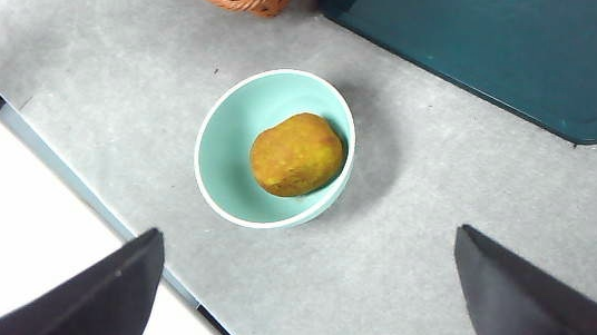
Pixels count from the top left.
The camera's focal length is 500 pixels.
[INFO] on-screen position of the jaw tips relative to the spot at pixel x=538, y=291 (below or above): Above.
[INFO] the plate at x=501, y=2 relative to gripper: 15.5 centimetres to the right, 1.5 centimetres up and 30.9 centimetres forward.
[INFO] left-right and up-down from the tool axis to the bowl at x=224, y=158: 6.5 centimetres to the left and 9.1 centimetres down.
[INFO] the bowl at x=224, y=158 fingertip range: 26.5 centimetres.
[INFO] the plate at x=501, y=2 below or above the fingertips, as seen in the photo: Above.
